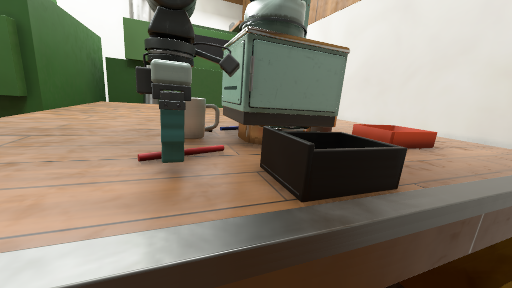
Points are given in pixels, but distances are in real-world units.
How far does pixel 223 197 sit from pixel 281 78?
0.975ft

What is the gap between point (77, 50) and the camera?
1406 millimetres

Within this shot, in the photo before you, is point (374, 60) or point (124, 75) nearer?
point (374, 60)

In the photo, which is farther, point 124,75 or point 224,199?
point 124,75

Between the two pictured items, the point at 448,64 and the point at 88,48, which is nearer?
the point at 448,64

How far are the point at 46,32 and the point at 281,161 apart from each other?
4.873 feet

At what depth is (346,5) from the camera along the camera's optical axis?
1.466 meters

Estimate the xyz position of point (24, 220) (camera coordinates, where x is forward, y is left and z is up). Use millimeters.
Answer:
(164, 185, -61)

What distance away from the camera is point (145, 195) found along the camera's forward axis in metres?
0.218

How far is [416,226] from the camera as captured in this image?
0.194 m

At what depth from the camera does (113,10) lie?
2.947 m

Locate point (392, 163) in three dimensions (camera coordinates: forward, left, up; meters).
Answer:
(0.269, -0.178, -0.025)

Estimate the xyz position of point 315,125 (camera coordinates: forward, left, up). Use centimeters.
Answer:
(50.2, -14.5, 4.5)

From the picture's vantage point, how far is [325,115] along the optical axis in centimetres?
50.1

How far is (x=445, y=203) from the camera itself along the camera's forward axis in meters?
0.209

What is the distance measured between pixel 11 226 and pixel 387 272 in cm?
31.7

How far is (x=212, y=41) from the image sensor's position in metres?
2.007

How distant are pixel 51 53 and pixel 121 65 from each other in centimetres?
63.2

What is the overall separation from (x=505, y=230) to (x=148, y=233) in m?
0.443

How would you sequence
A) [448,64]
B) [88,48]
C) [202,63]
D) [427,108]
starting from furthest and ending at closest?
1. [202,63]
2. [88,48]
3. [427,108]
4. [448,64]

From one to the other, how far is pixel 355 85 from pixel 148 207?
150.8cm

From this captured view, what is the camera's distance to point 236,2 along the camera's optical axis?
3516 millimetres

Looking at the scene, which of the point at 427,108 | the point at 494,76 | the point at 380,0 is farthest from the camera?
the point at 380,0
